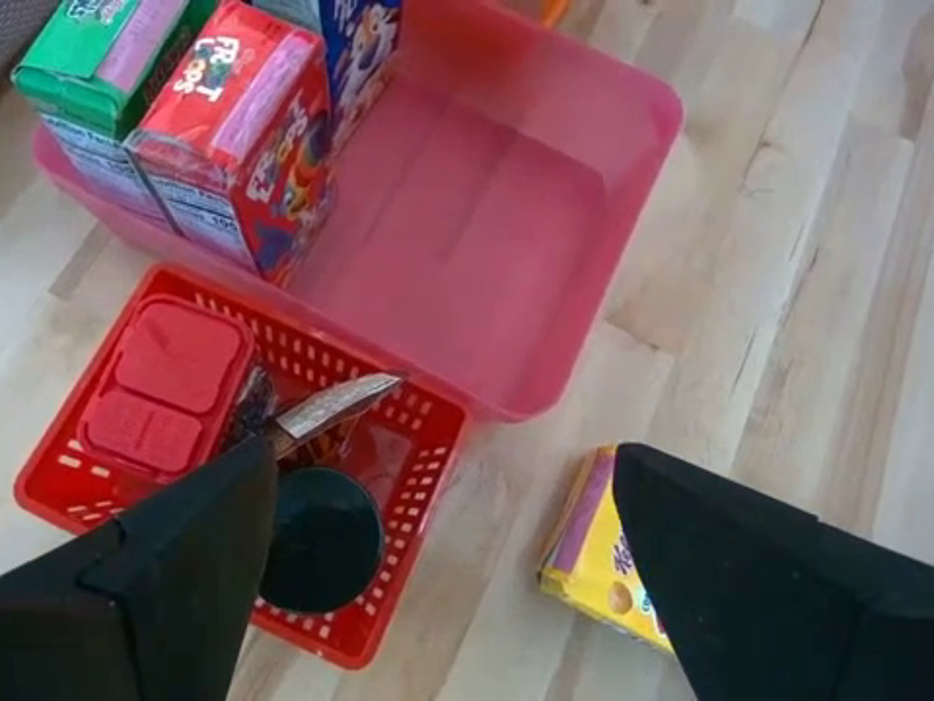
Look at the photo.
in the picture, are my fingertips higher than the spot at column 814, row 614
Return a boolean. True.
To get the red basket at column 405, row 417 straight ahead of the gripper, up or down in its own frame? Down.
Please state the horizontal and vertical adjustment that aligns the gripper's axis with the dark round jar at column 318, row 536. 32 mm left, then 60 mm down.
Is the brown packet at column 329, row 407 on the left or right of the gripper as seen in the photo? Left.
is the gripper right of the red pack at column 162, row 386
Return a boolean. True
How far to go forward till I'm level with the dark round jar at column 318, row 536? Approximately 62 mm.
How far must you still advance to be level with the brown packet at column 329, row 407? Approximately 96 mm.
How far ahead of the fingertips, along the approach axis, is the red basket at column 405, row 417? Approximately 170 mm.
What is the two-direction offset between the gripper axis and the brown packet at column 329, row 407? 31 mm left, then 33 mm down.
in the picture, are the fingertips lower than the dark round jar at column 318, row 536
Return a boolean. False.
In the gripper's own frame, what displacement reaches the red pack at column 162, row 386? 92 mm left, then 32 mm down, then 112 mm forward.
